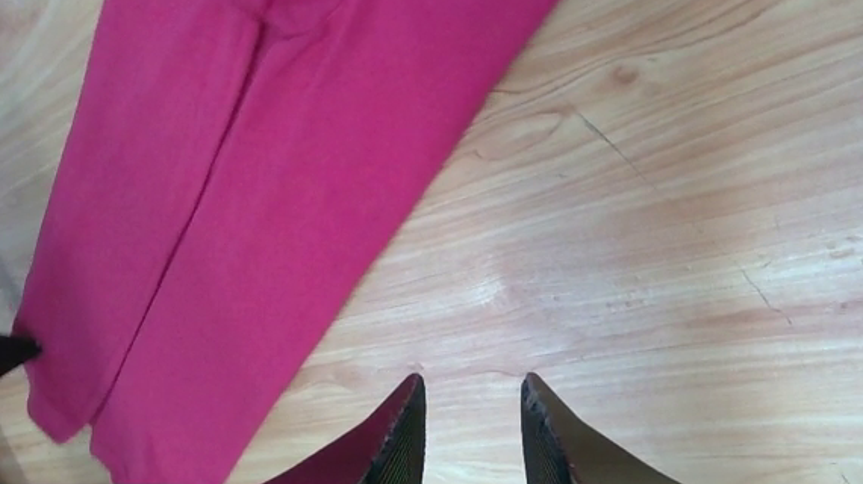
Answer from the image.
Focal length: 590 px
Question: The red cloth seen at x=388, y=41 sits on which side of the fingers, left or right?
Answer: Pretty sure it's left.

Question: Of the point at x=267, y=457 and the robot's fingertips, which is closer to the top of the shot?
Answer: The robot's fingertips are nearer the top of the shot than the point at x=267, y=457.

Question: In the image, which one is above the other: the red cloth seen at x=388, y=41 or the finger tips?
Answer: The red cloth seen at x=388, y=41 appears above the finger tips in the image.

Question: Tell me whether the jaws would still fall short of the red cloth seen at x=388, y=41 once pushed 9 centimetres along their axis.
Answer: yes

